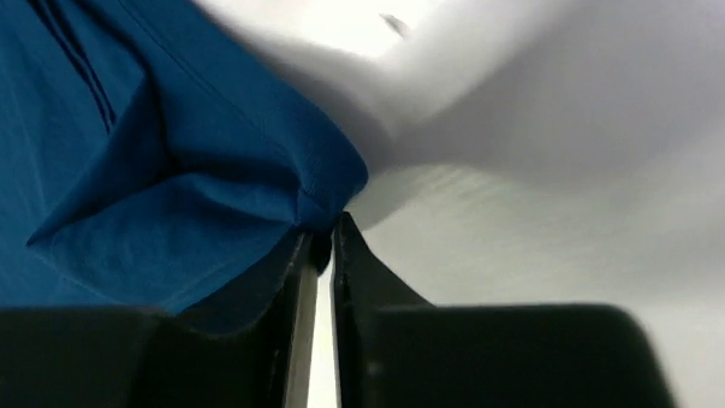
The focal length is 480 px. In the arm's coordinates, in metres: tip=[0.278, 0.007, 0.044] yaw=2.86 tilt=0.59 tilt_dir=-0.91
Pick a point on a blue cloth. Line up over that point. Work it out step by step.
Blue cloth: pixel (136, 160)
Spot straight below the gripper: (344, 202)
Gap right in the picture ≈ -0.084 m
Gap up in the picture ≈ 0.001 m
Picture right, in the arm's axes = (cos(yaw), sin(yaw)) = (cos(2.86), sin(2.86)) = (-0.961, 0.278)
Picture up, in the arm's axes = (-sin(yaw), cos(yaw)) = (-0.278, -0.961)
Move = gap right · picture right + gap up · picture up = -0.084 · (-0.961, 0.278) + 0.001 · (-0.278, -0.961) = (0.080, -0.024) m
Goal = tip + move = (0.278, 0.007) + (0.080, -0.024) = (0.358, -0.017) m
Length of the move = √(0.080² + (-0.024)²) = 0.084 m
Lined up before moving (within 0.02 m)? 0.084 ≥ 0.02, so no
